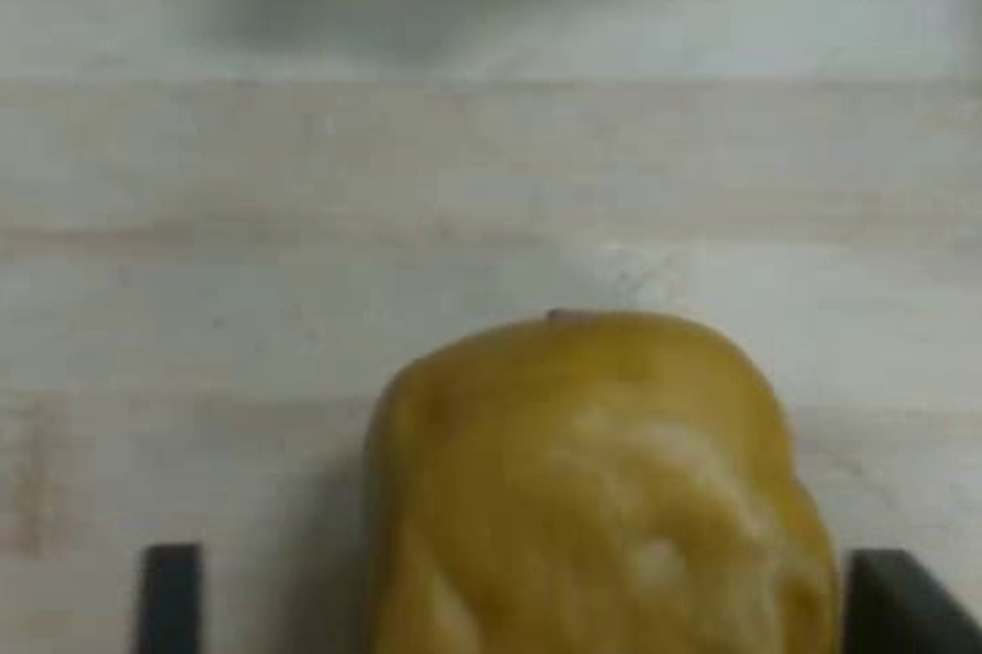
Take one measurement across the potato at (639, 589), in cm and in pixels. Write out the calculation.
Physical span ≈ 4.7 cm
Edge pixels: (370, 589), (838, 589)
Span in the image = 838 - 370 = 468 px
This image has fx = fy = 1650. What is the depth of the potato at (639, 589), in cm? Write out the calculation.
Depth = focal length · physical span / span in the image = 1650 · 4.7 / 468 = 16.6 cm
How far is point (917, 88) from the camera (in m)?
0.236
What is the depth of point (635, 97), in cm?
23.7
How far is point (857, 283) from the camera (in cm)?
23.0
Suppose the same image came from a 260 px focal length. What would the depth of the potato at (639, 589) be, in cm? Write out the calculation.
Depth = focal length · physical span / span in the image = 260 · 4.7 / 468 = 2.6 cm
